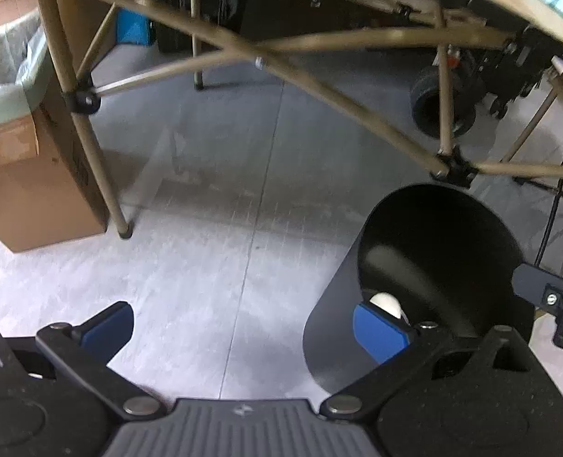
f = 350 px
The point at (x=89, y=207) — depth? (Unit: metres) 0.484
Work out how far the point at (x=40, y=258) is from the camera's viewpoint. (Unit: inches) 20.1
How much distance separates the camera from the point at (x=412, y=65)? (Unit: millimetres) 971
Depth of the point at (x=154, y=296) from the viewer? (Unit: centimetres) 51.8
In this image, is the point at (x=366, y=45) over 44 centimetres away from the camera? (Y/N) N
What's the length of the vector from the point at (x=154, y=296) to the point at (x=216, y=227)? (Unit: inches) 6.4
